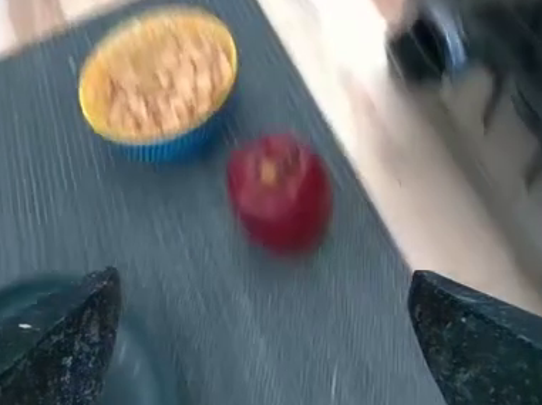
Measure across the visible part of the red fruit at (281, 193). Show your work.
True size ≈ 5.6 cm
Opposite edges: (232, 206), (327, 182)
Size in pixels = √((327 - 232)² + (206 - 182)²) = 98 px
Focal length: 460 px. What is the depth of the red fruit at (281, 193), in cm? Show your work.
Depth = focal length × true size / size in pixels = 460 × 5.6 / 98 = 26.3 cm
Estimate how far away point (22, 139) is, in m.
0.424
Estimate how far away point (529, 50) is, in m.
0.205
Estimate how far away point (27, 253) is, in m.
0.365
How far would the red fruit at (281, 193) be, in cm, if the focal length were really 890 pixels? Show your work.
Depth = focal length × true size / size in pixels = 890 × 5.6 / 98 = 50.9 cm
